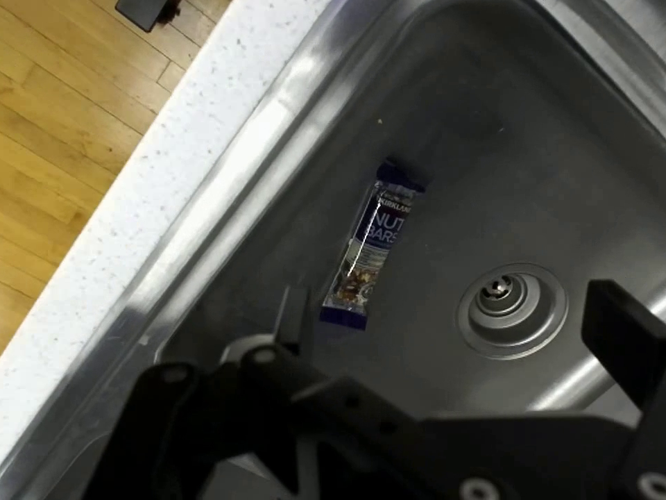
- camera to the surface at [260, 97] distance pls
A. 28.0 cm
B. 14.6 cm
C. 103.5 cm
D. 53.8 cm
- A
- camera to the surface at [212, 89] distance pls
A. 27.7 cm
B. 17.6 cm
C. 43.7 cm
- A
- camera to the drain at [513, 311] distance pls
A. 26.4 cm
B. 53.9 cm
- B
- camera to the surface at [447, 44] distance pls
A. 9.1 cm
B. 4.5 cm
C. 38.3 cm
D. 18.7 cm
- C
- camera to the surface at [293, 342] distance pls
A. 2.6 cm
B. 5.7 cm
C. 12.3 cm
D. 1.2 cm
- C
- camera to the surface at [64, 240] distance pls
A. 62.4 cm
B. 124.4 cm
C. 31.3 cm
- B
